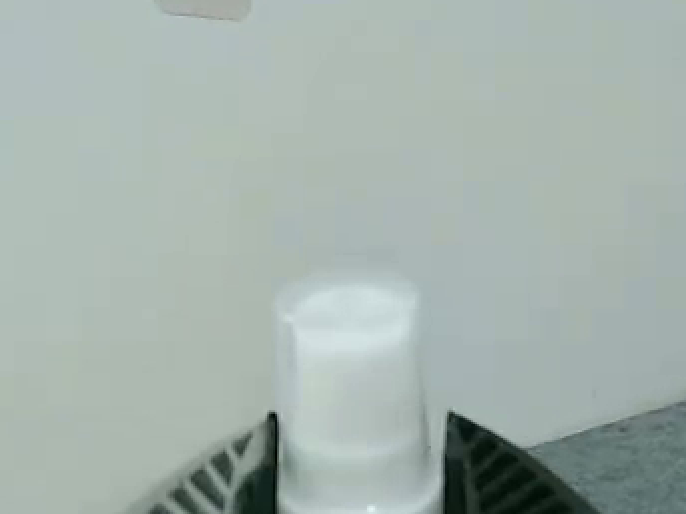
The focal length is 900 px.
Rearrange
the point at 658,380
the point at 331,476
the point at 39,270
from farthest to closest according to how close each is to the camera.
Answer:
the point at 658,380 > the point at 39,270 > the point at 331,476

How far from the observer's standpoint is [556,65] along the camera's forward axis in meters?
0.639

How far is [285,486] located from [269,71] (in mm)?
449

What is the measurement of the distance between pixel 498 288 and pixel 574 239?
75 mm

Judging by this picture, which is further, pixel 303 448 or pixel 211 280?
pixel 211 280

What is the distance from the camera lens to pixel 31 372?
53.2 cm

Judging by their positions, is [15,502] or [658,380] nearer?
[15,502]

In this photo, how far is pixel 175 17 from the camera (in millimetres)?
513

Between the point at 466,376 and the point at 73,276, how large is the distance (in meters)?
0.304

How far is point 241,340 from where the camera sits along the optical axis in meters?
0.592

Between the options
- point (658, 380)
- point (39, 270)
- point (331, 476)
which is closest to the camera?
point (331, 476)

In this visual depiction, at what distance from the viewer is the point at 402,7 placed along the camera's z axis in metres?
0.574

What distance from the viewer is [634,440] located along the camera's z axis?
696mm

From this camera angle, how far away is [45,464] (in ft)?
1.817

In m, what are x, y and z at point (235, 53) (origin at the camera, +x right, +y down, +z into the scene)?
(-0.062, -0.118, 0.535)

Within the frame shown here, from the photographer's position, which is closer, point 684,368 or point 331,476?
point 331,476

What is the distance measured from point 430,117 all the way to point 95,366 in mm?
266

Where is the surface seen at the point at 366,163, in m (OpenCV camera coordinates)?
(0.015, -0.061, 0.595)

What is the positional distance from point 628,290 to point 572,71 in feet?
0.635

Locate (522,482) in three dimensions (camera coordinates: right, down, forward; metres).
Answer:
(0.022, 0.028, 0.109)

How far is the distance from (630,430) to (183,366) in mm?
367

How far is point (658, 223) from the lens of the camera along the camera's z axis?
724mm

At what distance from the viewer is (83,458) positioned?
22.21 inches
